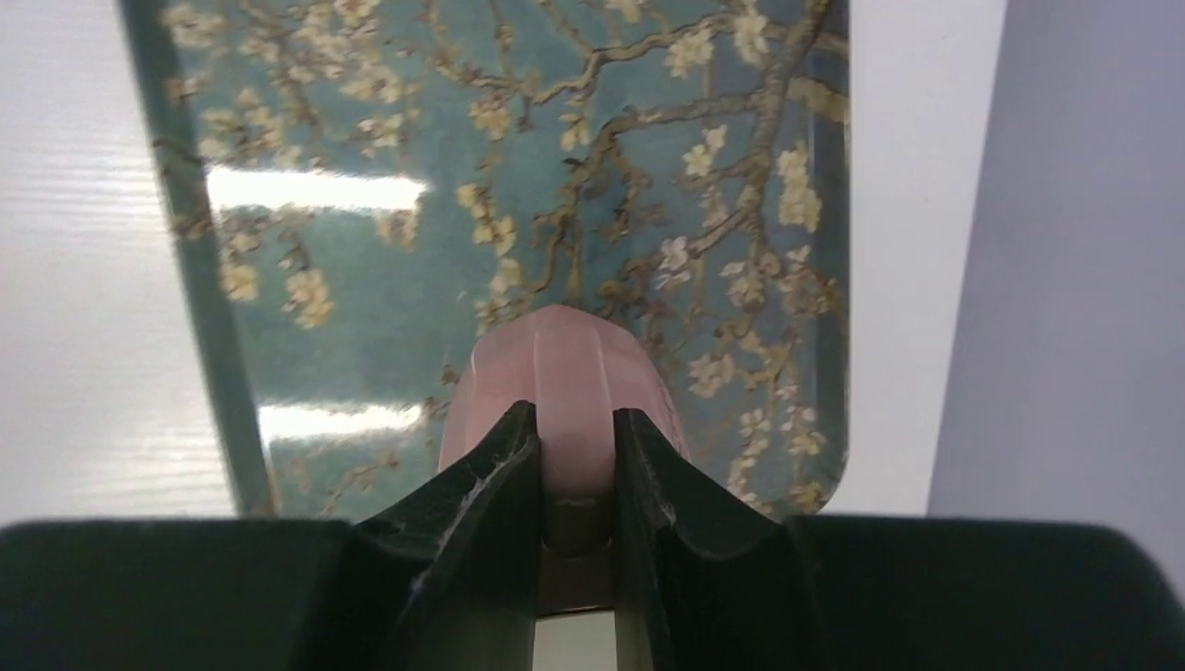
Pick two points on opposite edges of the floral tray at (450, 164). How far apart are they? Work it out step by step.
Actual size ≈ 31.8 cm
Edge pixels: (179, 259), (847, 259)
Size in pixels = 847 - 179 = 668 px
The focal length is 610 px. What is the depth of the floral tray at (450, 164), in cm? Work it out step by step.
Distance from the camera = focal length · actual size / size in pixels = 610 · 31.8 / 668 = 29.0 cm
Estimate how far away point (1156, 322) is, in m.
0.290
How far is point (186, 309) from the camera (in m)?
0.260
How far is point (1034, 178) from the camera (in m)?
0.345
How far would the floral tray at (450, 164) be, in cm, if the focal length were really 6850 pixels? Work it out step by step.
Distance from the camera = focal length · actual size / size in pixels = 6850 · 31.8 / 668 = 326.1 cm
